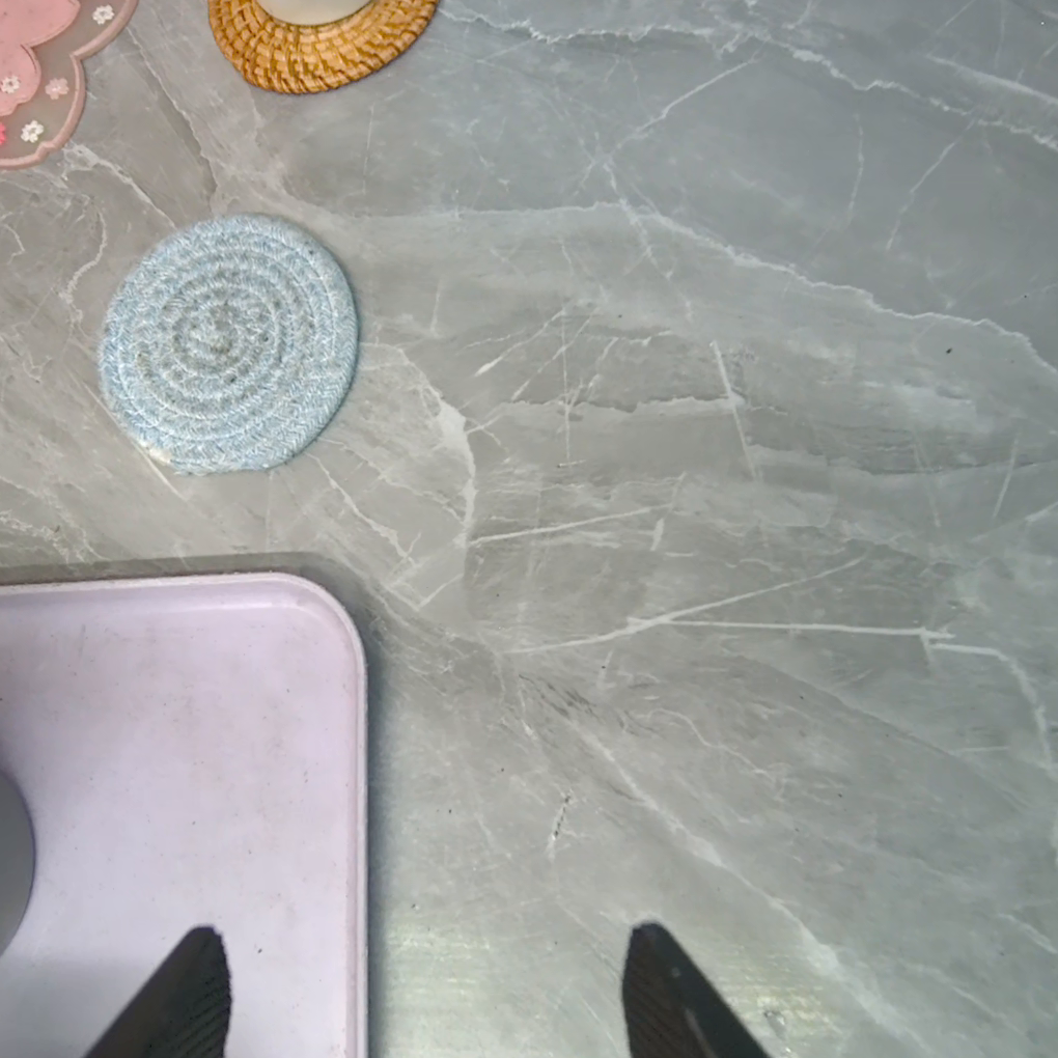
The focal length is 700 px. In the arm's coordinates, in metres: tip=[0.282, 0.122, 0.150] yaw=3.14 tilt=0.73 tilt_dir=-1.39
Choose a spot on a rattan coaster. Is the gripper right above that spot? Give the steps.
Rattan coaster: pixel (285, 57)
Spot straight below the gripper: (488, 839)
Gap right in the image ≈ -0.077 m
Gap up in the image ≈ 0.301 m
Image right, in the arm's axes = (cos(yaw), sin(yaw)) = (cos(3.14), sin(3.14)) = (-1.000, 0.002)
Image up, in the arm's axes = (-sin(yaw), cos(yaw)) = (-0.002, -1.000)
Move = gap right · image right + gap up · image up = -0.077 · (-1.000, 0.002) + 0.301 · (-0.002, -1.000) = (0.076, -0.301) m
Goal = tip + move = (0.282, 0.122) + (0.076, -0.301) = (0.358, -0.179) m
Distance to move = √(0.076² + (-0.301)²) = 0.310 m
Lined up (within 0.02 m)? 0.310 ≥ 0.02, so no
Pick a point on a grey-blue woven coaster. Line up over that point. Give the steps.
Grey-blue woven coaster: pixel (230, 334)
Spot straight below the gripper: (488, 839)
Gap right in the image ≈ -0.095 m
Gap up in the image ≈ 0.177 m
Image right, in the arm's axes = (cos(yaw), sin(yaw)) = (cos(3.14), sin(3.14)) = (-1.000, 0.002)
Image up, in the arm's axes = (-sin(yaw), cos(yaw)) = (-0.002, -1.000)
Move = gap right · image right + gap up · image up = -0.095 · (-1.000, 0.002) + 0.177 · (-0.002, -1.000) = (0.095, -0.177) m
Goal = tip + move = (0.282, 0.122) + (0.095, -0.177) = (0.377, -0.055) m
Distance to move = √(0.095² + (-0.177)²) = 0.201 m
Lined up already (within 0.02 m)? 0.201 ≥ 0.02, so no
